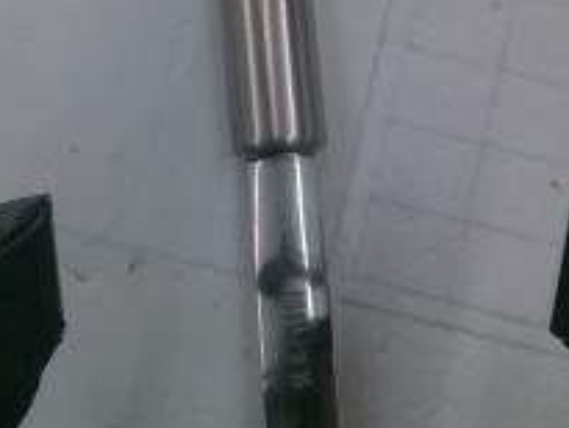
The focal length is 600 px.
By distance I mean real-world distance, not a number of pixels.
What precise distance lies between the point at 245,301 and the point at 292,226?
24 mm

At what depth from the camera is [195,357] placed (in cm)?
15.0

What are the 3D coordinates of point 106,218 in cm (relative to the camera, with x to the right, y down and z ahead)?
(-4.5, 0.1, 15.1)

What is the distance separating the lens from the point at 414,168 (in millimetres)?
152

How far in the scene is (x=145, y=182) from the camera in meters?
0.151

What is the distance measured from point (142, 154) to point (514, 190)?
0.306 feet

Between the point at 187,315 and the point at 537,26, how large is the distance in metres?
0.114

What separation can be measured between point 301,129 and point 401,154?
0.029m

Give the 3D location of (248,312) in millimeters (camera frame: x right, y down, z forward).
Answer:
(-9, 24, 151)

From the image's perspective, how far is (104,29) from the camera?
152 millimetres

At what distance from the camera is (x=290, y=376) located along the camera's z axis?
137 mm

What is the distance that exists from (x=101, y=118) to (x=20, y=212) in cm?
6.7

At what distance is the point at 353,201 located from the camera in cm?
15.2

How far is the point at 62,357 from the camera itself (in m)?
0.150

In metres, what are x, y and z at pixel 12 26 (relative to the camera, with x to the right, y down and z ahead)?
(-0.071, -0.049, 0.152)

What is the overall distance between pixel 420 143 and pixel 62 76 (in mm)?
93

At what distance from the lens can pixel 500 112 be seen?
15.3 cm

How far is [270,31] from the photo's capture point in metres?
0.142
